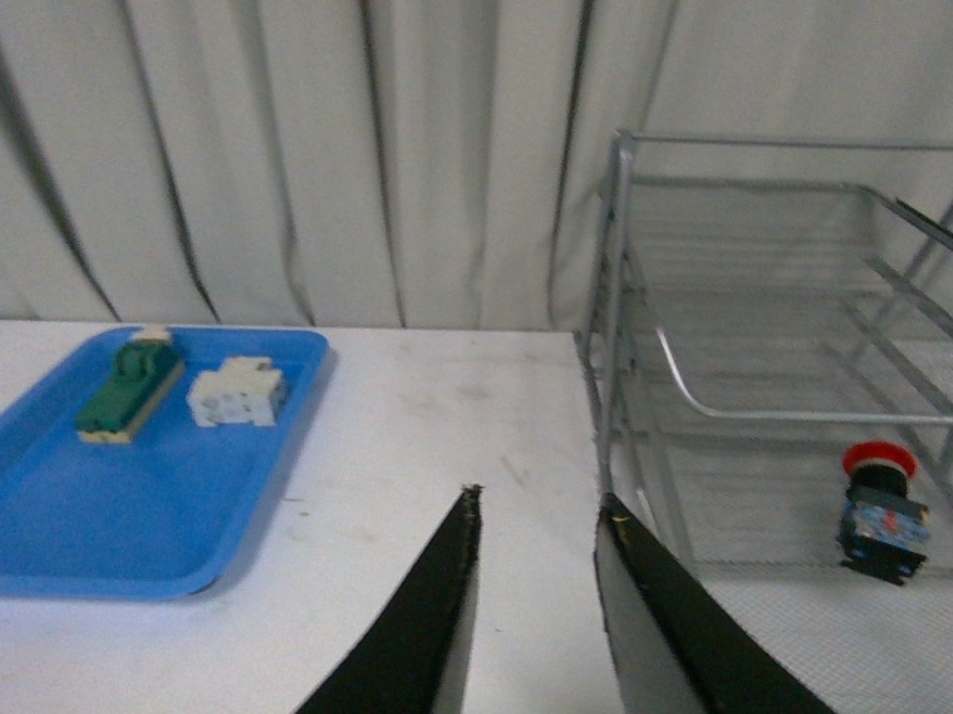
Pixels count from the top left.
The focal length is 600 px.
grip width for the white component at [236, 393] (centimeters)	8.5
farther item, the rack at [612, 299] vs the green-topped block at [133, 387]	green-topped block
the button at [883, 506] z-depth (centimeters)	32.9
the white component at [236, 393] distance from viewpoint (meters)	0.548
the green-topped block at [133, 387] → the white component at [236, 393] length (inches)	4.4
